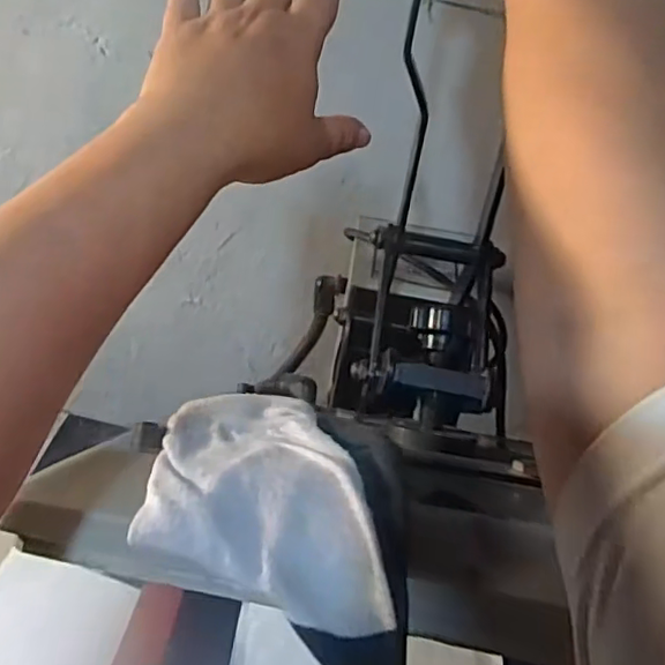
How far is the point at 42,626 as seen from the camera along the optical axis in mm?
718

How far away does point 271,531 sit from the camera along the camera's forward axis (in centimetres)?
27.7

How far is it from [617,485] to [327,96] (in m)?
0.64

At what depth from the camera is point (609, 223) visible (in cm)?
22.4

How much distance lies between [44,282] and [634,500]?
182 mm

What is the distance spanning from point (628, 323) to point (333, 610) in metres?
0.15

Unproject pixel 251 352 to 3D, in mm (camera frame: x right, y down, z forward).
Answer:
(-122, 16, 952)

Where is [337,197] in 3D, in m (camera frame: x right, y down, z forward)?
(0.001, -0.172, 0.804)

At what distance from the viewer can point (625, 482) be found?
8.16 inches

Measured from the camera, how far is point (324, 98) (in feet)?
2.47

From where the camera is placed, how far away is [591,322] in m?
0.23

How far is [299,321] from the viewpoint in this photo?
2.948 feet

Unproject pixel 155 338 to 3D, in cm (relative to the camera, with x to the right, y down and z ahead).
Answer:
(-26.3, -0.1, 96.1)

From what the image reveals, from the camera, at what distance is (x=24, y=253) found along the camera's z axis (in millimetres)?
202

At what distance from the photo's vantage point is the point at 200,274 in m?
0.89
